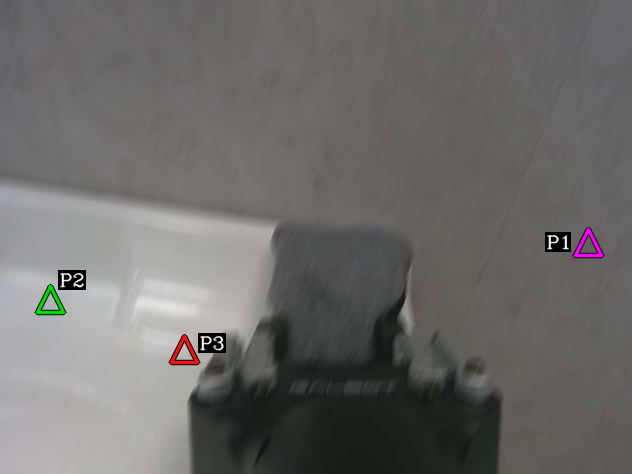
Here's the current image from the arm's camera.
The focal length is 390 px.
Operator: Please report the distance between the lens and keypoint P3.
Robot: 27.3 centimeters.
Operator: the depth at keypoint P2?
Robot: 29.6 centimeters.
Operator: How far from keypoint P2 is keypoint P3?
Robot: 11.9 centimeters.
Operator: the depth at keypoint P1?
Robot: 32.4 centimeters.
